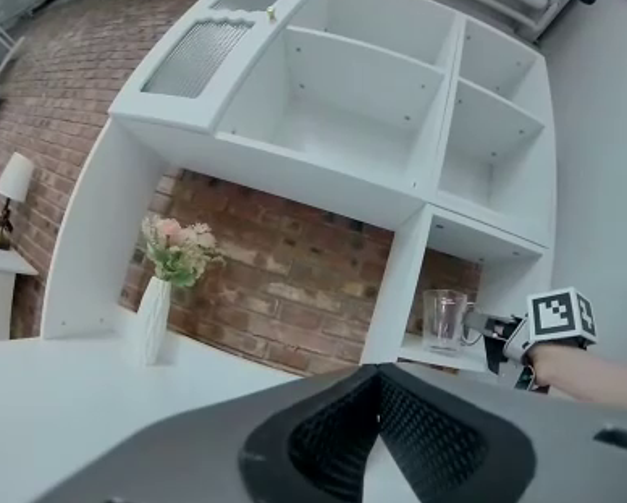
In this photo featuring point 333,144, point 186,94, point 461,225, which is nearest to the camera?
point 461,225

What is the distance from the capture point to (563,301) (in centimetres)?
20.0

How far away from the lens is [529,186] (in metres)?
0.432

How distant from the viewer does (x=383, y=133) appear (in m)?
0.657

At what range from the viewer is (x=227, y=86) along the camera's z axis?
1.374 feet

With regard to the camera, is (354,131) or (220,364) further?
(354,131)

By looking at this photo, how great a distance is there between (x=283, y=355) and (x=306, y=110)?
2.336 ft

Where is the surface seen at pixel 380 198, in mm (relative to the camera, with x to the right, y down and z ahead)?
(125, -102, 442)

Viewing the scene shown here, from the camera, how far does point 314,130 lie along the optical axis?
2.211ft

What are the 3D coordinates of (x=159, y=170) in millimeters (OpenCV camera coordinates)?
(-454, -226, 665)

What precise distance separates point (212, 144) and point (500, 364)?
0.627m

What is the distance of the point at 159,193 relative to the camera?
770 millimetres

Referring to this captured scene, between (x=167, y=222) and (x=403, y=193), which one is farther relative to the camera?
(x=167, y=222)

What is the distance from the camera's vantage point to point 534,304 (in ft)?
0.766

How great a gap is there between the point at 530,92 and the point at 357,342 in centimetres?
91.6

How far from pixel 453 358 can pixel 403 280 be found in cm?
16.4

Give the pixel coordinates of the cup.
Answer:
(448,317)

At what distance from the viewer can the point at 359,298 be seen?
0.669 meters
